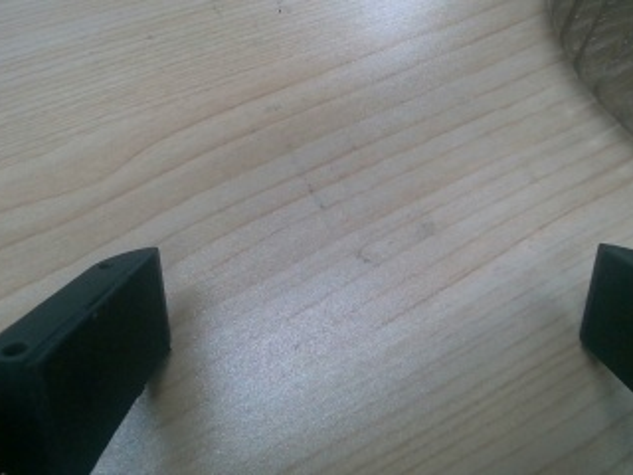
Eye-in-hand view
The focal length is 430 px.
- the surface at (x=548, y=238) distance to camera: 107 mm
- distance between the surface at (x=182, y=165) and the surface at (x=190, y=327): 46 mm
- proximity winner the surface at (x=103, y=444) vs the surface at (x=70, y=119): the surface at (x=103, y=444)
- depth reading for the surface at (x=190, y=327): 101 mm
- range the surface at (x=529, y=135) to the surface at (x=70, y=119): 134 mm
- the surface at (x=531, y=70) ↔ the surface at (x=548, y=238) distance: 59 mm
